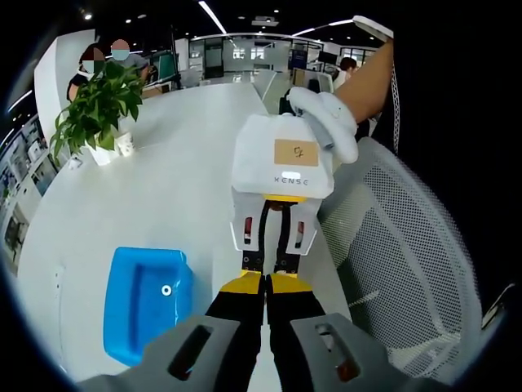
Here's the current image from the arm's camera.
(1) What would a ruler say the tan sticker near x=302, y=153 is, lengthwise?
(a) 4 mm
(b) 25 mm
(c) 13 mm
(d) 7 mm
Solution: b
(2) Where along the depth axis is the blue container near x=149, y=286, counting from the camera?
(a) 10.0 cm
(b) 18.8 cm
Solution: b
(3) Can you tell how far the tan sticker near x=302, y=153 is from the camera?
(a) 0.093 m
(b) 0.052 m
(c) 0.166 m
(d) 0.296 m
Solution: a
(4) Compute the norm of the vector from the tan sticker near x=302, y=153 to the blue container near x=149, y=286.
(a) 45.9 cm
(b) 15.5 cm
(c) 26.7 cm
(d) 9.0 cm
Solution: c
